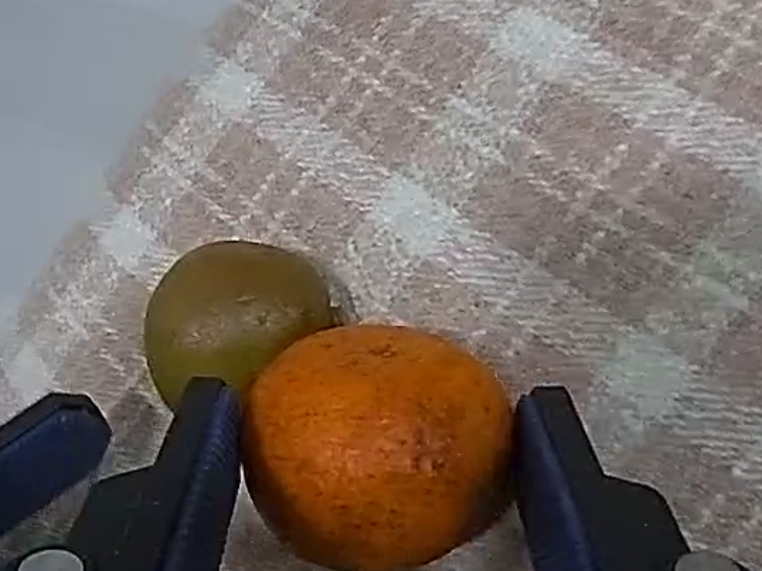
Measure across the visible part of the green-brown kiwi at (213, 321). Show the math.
Physical span: about 3.3 cm
Endpoints: (146, 365), (312, 258)
Span in pixels = sqrt((312 - 146)^2 + (365 - 258)^2) = 197 px
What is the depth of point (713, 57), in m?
0.135
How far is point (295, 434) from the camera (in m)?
0.111
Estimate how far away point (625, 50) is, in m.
0.144
